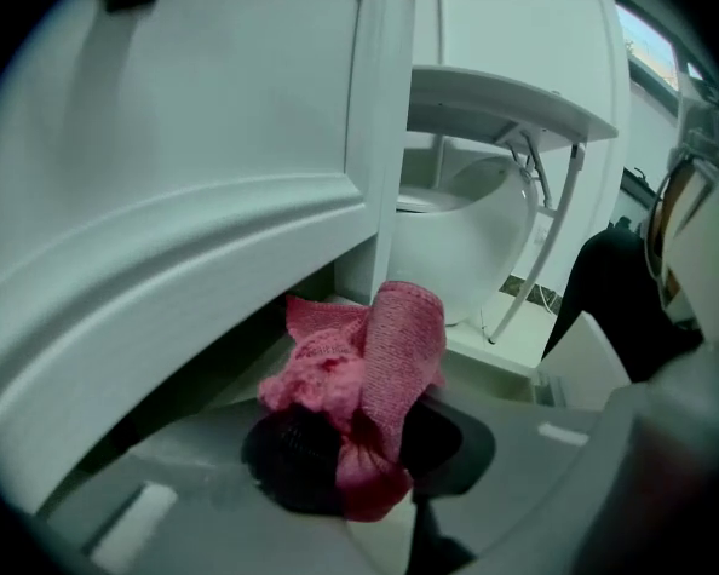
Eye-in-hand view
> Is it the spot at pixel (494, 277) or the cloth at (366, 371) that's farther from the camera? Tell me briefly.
That's the spot at pixel (494, 277).
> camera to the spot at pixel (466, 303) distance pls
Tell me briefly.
0.567 meters from the camera.
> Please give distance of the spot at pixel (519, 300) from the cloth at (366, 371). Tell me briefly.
roughly 0.666 meters
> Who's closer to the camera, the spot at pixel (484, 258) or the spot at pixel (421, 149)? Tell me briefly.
Closer: the spot at pixel (484, 258)
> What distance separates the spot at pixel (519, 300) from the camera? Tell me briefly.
Approximately 0.484 meters.
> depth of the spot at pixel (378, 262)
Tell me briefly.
About 0.186 meters.
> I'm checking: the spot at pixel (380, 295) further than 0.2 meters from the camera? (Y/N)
N.
